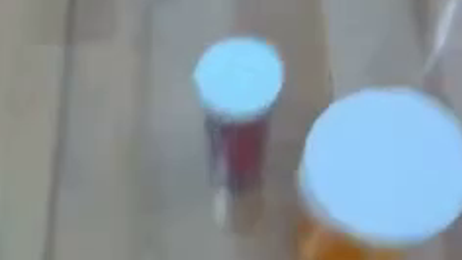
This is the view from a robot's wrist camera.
The real-world width of the small cap seen at (x=239, y=73) is close to 2.6 cm.
Along the camera's viewing axis, the small cap seen at (x=239, y=73) is 18.8 cm out.
